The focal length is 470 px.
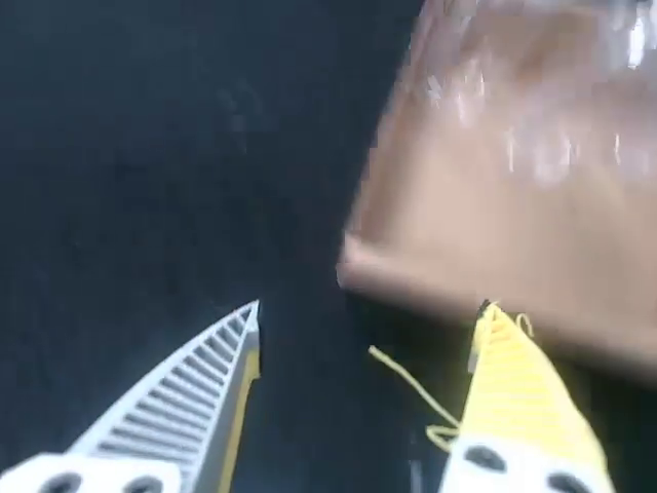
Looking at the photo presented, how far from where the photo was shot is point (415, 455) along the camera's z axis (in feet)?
0.665

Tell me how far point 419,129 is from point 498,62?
0.059 m

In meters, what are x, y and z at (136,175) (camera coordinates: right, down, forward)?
(-0.090, -0.033, 0.234)

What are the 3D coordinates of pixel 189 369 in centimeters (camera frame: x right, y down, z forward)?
(-2.7, 2.7, 9.9)

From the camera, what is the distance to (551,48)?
252 millimetres

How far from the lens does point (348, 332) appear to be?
0.702 feet

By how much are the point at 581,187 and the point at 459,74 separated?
8.5cm

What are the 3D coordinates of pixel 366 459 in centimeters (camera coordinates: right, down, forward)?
(2.2, 9.4, 20.2)

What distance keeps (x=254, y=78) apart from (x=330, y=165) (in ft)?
0.209

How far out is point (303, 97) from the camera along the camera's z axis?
24.6cm

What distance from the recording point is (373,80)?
25.0 cm

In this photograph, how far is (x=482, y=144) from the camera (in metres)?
0.241

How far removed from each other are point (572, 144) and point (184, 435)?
0.236 metres

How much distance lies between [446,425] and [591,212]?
126 millimetres

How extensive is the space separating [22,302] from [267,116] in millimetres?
148

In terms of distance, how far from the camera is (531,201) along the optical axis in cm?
23.3

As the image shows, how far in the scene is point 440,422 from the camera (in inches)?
8.10

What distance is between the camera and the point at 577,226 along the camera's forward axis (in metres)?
0.229
